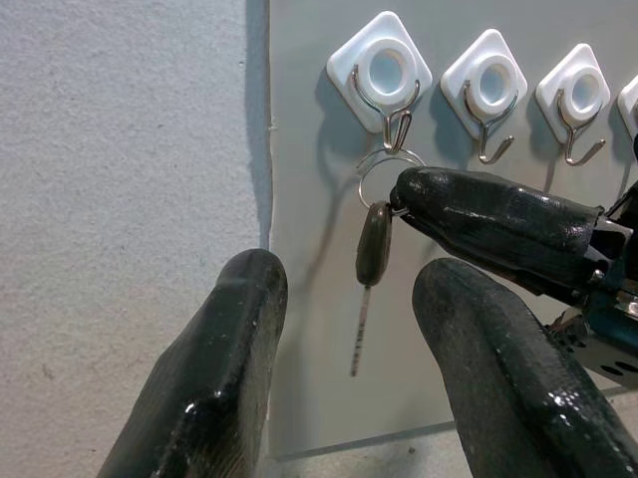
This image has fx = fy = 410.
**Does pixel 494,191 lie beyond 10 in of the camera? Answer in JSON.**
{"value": false}

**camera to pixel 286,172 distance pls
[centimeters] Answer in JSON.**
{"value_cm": 19.0}

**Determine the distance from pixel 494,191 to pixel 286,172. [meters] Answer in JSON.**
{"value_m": 0.095}

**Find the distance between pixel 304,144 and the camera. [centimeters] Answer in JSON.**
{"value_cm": 18.9}

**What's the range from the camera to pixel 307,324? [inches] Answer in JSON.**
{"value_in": 8.3}

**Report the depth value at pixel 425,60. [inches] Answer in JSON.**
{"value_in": 7.7}

